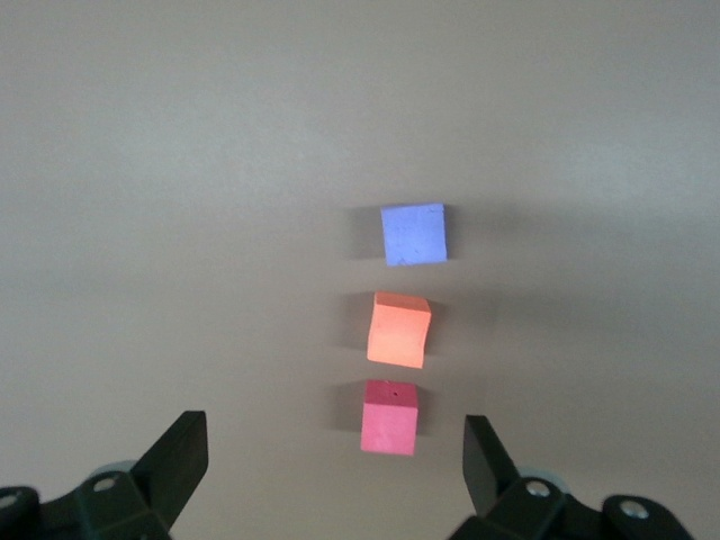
(1) Estimate how far from the lens the point at x=289, y=291 is.
[a] 29.2 cm
[b] 52.0 cm
Solution: b
(2) Tell me the distance between the camera and the point at x=421, y=309.
[a] 73.4 cm
[b] 46.6 cm
[c] 181.5 cm
[d] 115.4 cm
Solution: b
(3) The point at x=15, y=359 vs the point at x=460, y=39: is the first one farther from the camera?
[a] No
[b] Yes
Solution: b
(4) Is the separation between the point at x=314, y=417 and the camera under 79 cm?
[a] No
[b] Yes
Solution: b
(5) Any idea how far the point at x=421, y=309 is from the point at x=68, y=117?
[a] 45.2 cm
[b] 21.2 cm
[c] 9.9 cm
Solution: a
(6) Give me the depth of the point at x=449, y=321.
[a] 100.7 cm
[b] 51.8 cm
[c] 26.7 cm
Solution: b
